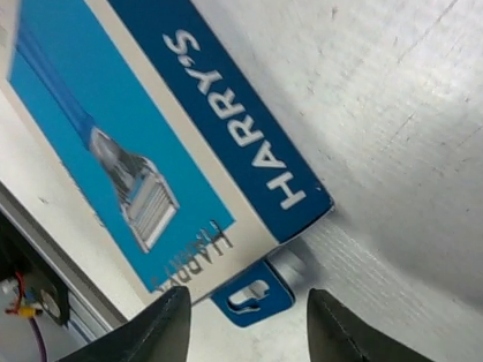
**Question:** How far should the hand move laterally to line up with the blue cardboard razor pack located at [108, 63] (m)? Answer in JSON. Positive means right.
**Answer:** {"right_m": -0.049}

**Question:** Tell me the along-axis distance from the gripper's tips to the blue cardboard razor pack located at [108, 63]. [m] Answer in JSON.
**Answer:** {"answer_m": 0.072}

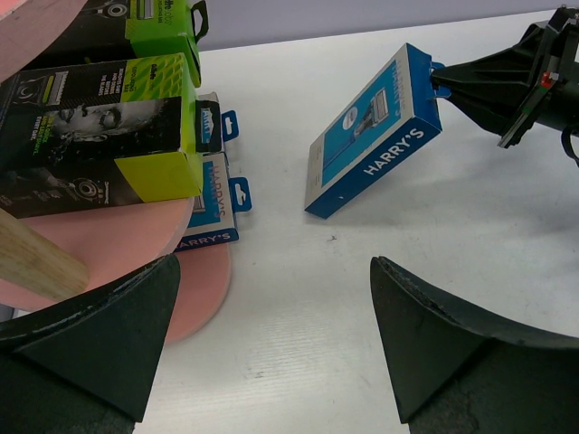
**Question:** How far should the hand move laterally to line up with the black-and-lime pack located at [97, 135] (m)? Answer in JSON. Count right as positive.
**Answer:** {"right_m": -0.122}

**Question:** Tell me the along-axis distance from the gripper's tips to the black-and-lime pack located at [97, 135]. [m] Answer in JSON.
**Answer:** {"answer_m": 0.108}

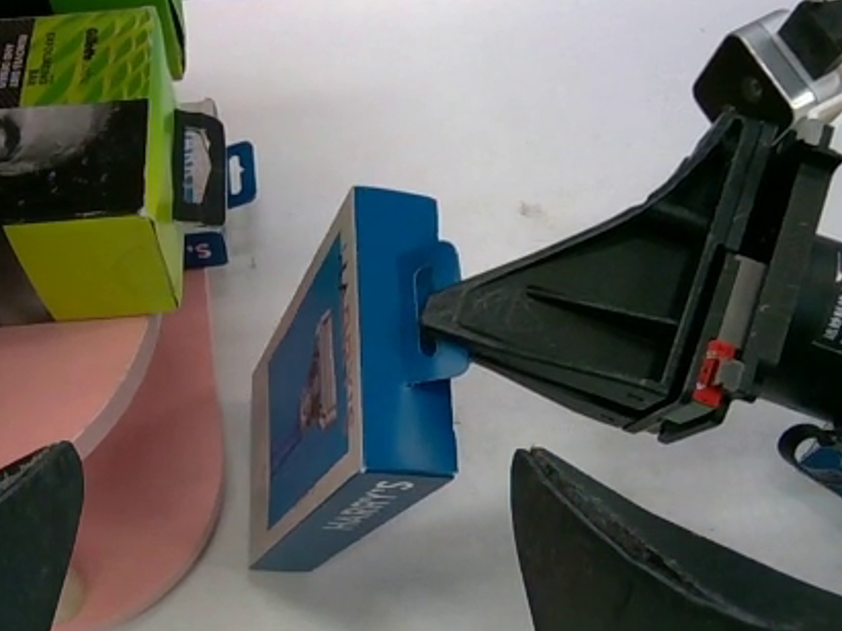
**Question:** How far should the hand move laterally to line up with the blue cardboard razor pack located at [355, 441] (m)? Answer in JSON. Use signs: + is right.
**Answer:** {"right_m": 0.014}

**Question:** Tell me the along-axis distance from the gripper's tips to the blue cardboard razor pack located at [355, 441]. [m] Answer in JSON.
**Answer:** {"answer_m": 0.065}

